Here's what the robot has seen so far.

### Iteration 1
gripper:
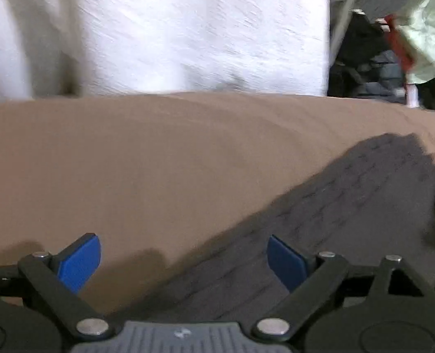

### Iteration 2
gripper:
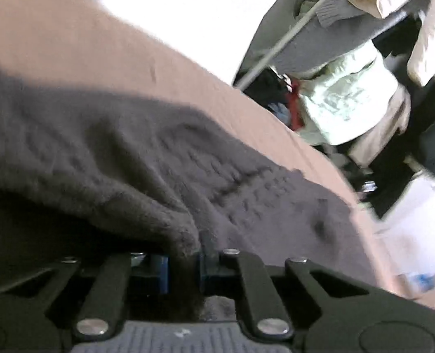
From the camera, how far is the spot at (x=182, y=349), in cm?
5.5 cm
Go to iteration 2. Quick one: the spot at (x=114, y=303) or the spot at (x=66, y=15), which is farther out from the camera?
the spot at (x=66, y=15)
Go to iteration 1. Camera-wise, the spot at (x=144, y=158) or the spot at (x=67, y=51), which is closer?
the spot at (x=144, y=158)
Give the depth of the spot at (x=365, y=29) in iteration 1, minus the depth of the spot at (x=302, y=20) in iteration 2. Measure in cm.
-16.4 cm
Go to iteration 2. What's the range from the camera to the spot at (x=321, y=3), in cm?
86.6 cm
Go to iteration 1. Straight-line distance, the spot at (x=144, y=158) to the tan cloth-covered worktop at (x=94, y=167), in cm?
4.2 cm
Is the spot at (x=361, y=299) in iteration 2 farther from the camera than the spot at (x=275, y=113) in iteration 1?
no
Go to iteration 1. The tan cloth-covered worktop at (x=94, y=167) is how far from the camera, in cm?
23.0 cm
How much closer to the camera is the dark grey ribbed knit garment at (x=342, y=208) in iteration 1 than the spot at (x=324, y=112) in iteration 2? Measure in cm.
97.8 cm
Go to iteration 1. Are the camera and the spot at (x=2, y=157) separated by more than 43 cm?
no
